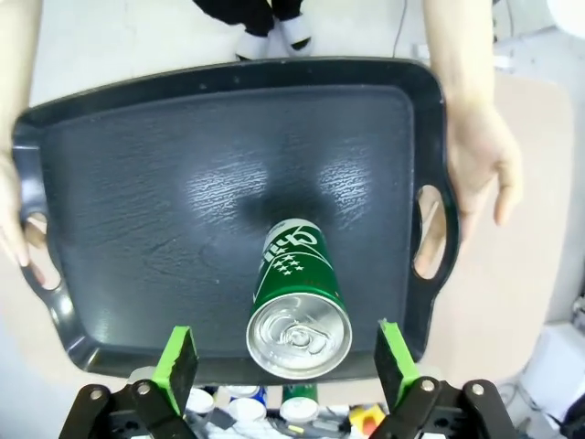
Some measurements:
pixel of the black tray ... (138, 138)
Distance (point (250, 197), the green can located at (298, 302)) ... 7.0 inches
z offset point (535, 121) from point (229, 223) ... 3.1 inches
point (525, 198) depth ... 18.2 inches
